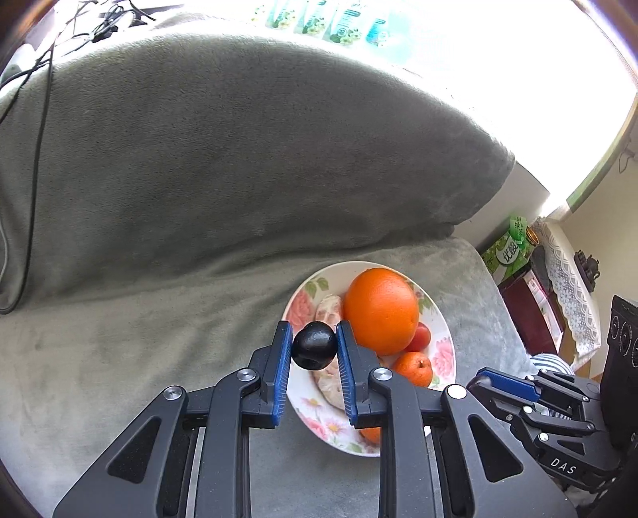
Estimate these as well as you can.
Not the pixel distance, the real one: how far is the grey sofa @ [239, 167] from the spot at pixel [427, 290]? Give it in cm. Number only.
25.9
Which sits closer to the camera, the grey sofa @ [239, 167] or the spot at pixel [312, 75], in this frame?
spot at pixel [312, 75]
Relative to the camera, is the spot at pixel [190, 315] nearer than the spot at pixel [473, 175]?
yep
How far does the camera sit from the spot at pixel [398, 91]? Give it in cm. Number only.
14.5
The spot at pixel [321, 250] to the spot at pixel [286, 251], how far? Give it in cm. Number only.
4.2
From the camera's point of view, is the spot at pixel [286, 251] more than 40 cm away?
nope
